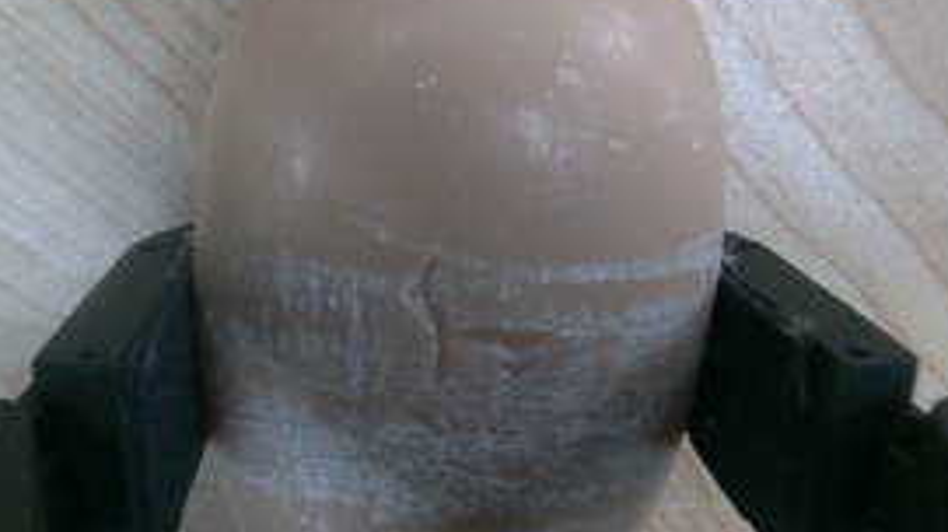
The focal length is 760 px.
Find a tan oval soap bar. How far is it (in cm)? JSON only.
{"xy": [456, 243], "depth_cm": 6.9}
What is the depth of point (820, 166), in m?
0.097
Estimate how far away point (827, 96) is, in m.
0.093
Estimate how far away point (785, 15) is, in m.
0.090
